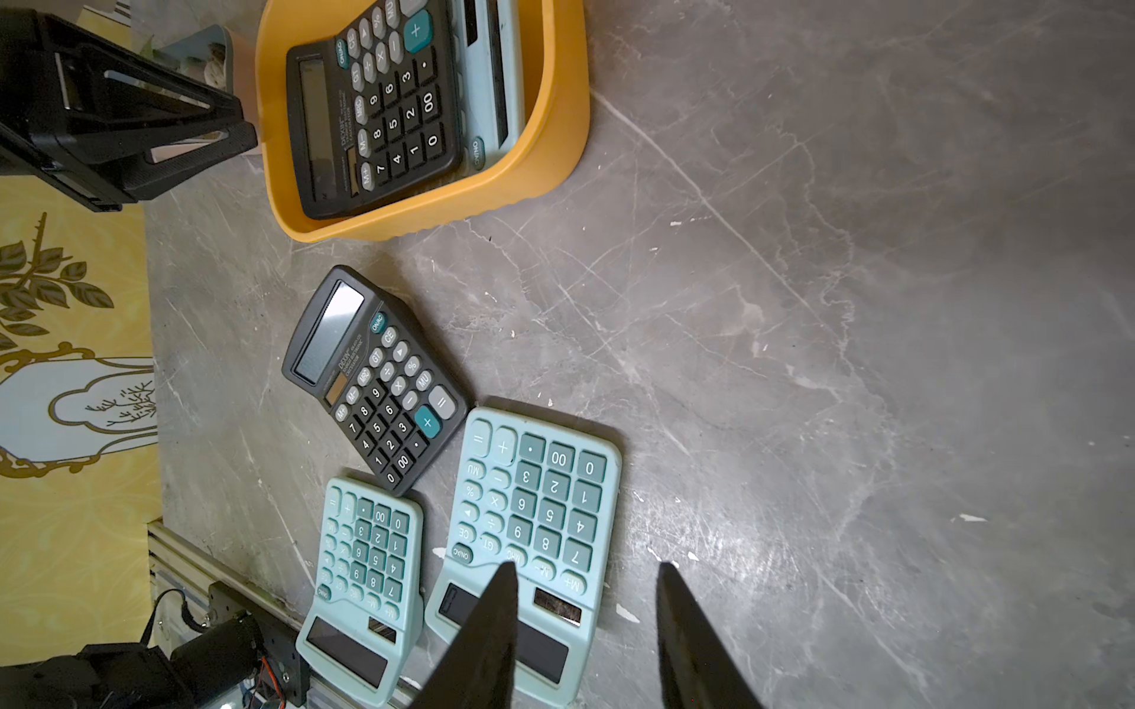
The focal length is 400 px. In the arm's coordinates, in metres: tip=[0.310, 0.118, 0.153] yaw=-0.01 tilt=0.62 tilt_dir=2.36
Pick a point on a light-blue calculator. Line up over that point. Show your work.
Light-blue calculator: at (538, 476)
Going straight down, the gripper lands at: (700, 440)
Error right in the picture ≈ -0.099 m
Error up in the picture ≈ -0.030 m
Picture right, in the arm's axes = (cos(yaw), sin(yaw)) = (cos(-0.01), sin(-0.01)) = (1.000, -0.010)
Picture up, in the arm's axes = (-sin(yaw), cos(yaw)) = (0.010, 1.000)
Move = error right × picture right + error up × picture up = -0.099 × (1.000, -0.010) + (-0.030) × (0.010, 1.000) = (-0.099, -0.029) m
Goal = tip + move = (0.310, 0.118) + (-0.099, -0.029) = (0.211, 0.089) m
Length of the move = √((-0.099)² + (-0.029)²) = 0.103 m
Lined up before the move (within 0.02 m)? 0.103 ≥ 0.02, so no
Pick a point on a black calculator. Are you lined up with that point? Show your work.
Black calculator: at (360, 358)
Going straight down, the gripper lands at: (700, 440)
Error right in the picture ≈ -0.263 m
Error up in the picture ≈ 0.037 m
Picture right, in the arm's axes = (cos(yaw), sin(yaw)) = (cos(-0.01), sin(-0.01)) = (1.000, -0.010)
Picture up, in the arm's axes = (-sin(yaw), cos(yaw)) = (0.010, 1.000)
Move = error right × picture right + error up × picture up = -0.263 × (1.000, -0.010) + 0.037 × (0.010, 1.000) = (-0.263, 0.040) m
Goal = tip + move = (0.310, 0.118) + (-0.263, 0.040) = (0.047, 0.158) m
Length of the move = √((-0.263)² + 0.040²) = 0.266 m
Lined up (within 0.02 m)? 0.266 ≥ 0.02, so no
